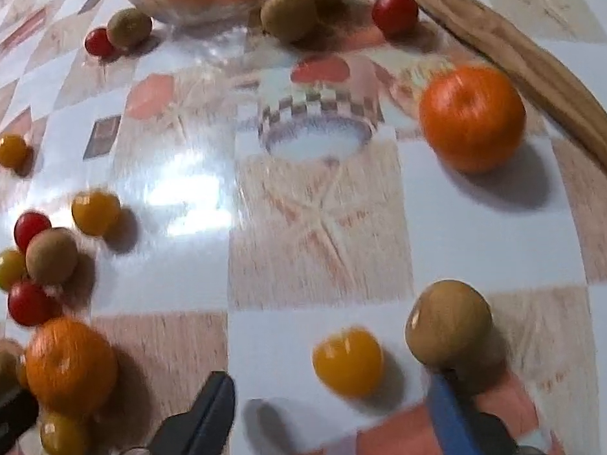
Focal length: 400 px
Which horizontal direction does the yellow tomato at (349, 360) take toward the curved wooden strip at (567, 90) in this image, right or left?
Right
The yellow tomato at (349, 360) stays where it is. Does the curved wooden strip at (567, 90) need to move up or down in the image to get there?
Down
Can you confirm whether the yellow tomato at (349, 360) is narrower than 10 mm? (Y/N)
N
